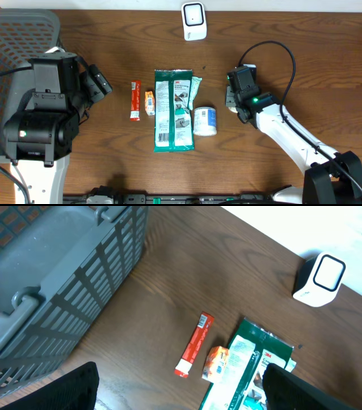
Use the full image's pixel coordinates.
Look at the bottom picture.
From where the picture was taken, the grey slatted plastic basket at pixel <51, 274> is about 18 cm away.
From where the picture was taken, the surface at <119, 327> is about 41 cm away.
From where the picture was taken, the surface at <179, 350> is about 42 cm away.
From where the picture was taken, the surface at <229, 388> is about 40 cm away.
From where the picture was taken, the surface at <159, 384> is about 40 cm away.
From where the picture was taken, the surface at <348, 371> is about 49 cm away.
